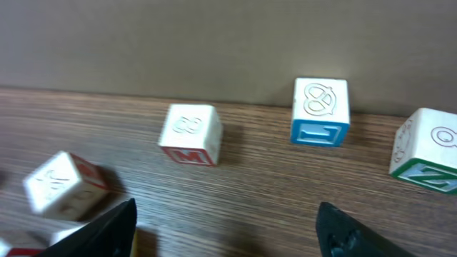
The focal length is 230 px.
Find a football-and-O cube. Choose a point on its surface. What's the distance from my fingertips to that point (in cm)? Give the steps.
Where the fingertips would meet: at (225, 212), depth ≈ 9.5 cm
Football-and-O cube: at (66, 186), depth ≈ 13.9 cm
Ahead = object depth - fingertip depth = 13.9 - 9.5 = 4.4 cm
Right of the fingertips ≈ -9.7 cm
Down from the fingertips ≈ 0.1 cm
Total distance = √(ahead² + right² + down²) = √(4.4² + (-9.7)² + 0.1²) = 10.7 cm
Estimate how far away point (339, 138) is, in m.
0.139
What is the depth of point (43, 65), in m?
0.202
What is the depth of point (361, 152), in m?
0.145
